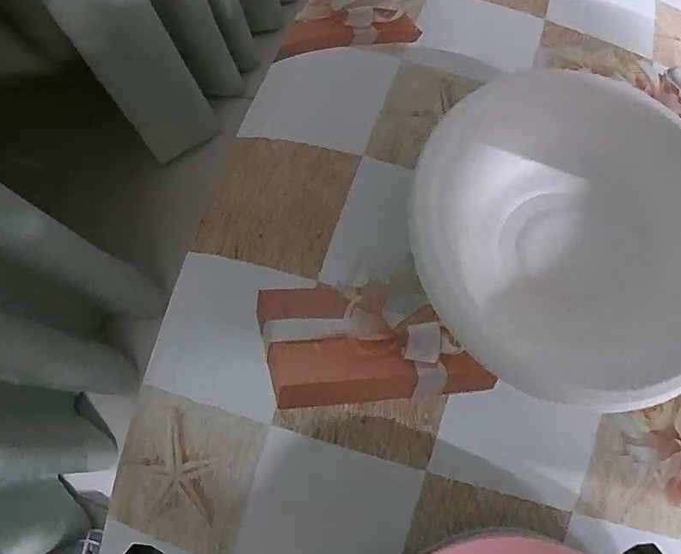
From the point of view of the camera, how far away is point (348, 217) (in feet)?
0.76

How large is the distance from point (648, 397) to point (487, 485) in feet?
0.26

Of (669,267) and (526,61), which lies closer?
(669,267)

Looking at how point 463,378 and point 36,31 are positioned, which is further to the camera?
point 36,31

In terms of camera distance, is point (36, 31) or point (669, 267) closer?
point (669, 267)

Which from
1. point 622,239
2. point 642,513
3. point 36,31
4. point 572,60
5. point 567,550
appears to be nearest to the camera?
point 567,550

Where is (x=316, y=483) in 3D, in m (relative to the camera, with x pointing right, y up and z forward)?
(-0.010, -0.082, 0.200)

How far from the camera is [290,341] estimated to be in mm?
218

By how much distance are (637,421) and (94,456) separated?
75.5 centimetres

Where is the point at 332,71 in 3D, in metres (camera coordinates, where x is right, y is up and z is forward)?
(-0.006, 0.106, 0.258)

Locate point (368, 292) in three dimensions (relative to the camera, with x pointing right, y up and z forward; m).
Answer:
(0.012, -0.007, 0.222)

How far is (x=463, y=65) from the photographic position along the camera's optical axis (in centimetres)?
25.4

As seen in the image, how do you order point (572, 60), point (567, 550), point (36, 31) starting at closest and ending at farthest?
point (567, 550) < point (572, 60) < point (36, 31)

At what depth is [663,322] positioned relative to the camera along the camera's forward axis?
17.6 cm

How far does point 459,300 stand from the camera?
168 millimetres

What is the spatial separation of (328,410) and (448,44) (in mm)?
196

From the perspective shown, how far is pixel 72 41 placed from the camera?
0.58 m

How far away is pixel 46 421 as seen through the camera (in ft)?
2.03

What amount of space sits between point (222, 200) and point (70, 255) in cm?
43.1

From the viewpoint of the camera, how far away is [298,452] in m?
0.20

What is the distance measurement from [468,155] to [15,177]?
109.3 centimetres

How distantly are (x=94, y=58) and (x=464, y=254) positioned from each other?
0.64m

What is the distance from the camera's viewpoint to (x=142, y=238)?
0.87 meters
